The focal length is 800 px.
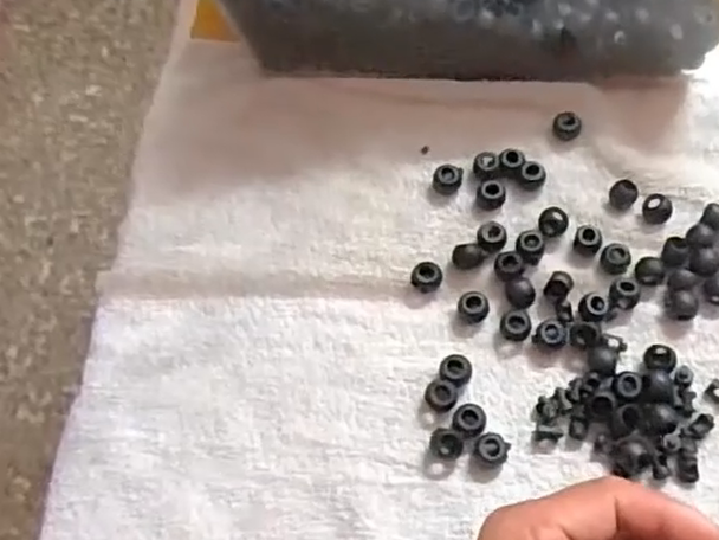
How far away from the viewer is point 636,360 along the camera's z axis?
1.244 feet

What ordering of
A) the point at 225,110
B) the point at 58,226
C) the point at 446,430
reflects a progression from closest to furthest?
the point at 446,430, the point at 225,110, the point at 58,226

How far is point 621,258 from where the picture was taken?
1.292ft

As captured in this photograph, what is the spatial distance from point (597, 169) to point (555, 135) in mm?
31

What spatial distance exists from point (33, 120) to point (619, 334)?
917 millimetres

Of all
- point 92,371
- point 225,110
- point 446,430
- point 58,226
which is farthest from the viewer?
point 58,226

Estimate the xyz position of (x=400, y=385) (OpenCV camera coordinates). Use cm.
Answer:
(2.1, 5.5, 39.0)

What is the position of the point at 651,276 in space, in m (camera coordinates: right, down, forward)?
(0.150, 0.004, 0.395)

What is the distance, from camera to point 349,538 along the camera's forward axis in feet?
1.191

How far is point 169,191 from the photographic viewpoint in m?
0.447

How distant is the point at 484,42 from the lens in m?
0.416

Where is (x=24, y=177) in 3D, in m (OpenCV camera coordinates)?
(-0.407, -0.117, 1.056)

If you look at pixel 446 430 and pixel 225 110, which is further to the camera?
pixel 225 110

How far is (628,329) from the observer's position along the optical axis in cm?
38.8

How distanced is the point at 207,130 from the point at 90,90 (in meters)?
0.738

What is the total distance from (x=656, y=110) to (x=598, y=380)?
171 millimetres

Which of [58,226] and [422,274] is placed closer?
[422,274]

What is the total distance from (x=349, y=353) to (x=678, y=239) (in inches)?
6.98

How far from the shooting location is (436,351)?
15.57 inches

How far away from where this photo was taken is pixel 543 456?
37.0 centimetres

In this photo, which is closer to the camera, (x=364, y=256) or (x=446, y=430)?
(x=446, y=430)

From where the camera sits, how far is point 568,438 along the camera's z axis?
0.371 metres

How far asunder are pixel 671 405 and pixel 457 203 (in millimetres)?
151
